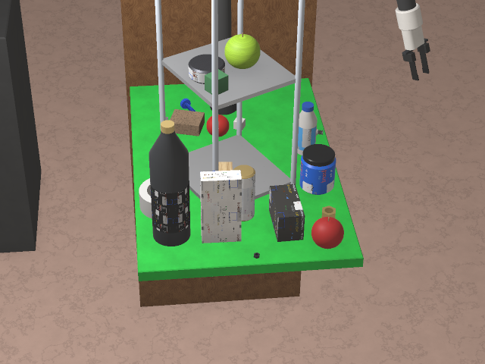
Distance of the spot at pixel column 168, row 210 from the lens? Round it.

Approx. 8 ft.

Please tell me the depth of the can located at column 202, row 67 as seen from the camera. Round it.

Approx. 8 ft.

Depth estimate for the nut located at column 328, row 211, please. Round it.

Approx. 8 ft.

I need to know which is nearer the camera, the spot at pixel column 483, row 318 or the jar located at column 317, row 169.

The jar located at column 317, row 169.

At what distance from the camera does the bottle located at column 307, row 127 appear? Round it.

Approx. 9 ft.

